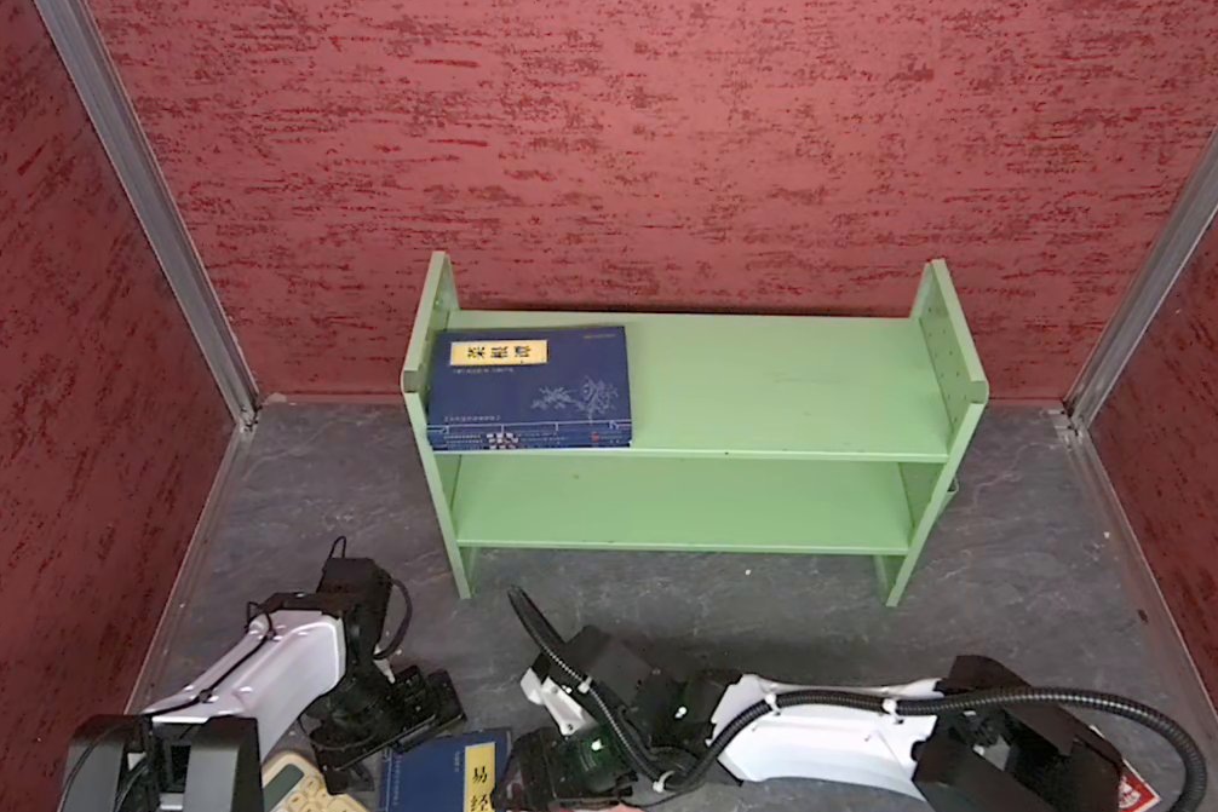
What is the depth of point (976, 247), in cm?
106.6
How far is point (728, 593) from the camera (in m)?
1.048
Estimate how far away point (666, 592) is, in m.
1.041
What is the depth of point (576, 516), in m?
0.959
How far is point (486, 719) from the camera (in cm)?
93.9
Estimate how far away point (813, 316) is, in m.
1.135
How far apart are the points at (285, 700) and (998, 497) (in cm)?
91.3
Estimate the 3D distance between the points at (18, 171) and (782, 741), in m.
0.839
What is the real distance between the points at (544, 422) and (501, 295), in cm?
39.0
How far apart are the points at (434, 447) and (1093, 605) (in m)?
0.787
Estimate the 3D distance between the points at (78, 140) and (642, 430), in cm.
65.6
